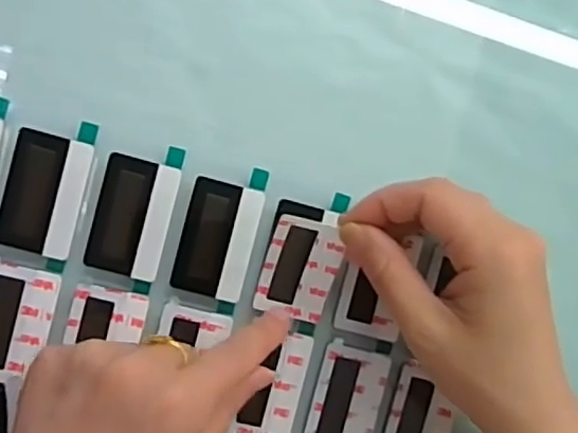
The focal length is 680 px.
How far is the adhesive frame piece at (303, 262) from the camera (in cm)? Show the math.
Opposite edges: (322, 222), (291, 316)
True size ≈ 4.7 cm
Size in pixels = √((322 - 291)² + (316 - 222)²) = 99 px
Depth = focal length × true size / size in pixels = 680 × 4.7 / 99 = 32.3 cm
